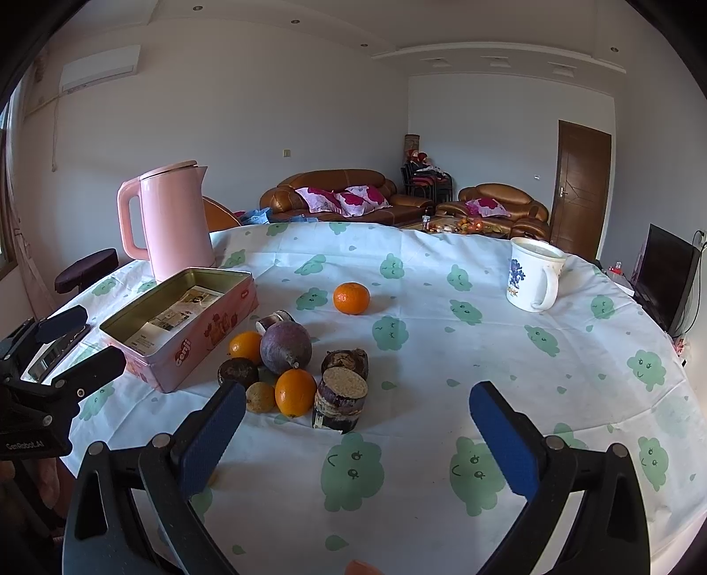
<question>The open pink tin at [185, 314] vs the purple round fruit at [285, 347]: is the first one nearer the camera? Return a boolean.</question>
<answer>false</answer>
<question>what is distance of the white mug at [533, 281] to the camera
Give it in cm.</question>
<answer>33.7</answer>
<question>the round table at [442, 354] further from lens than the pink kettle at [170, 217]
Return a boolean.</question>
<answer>false</answer>
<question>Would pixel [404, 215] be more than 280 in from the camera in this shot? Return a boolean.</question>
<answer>false</answer>
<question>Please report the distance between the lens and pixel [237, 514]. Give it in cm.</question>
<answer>12.8</answer>
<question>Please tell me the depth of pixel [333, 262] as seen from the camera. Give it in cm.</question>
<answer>49.8</answer>
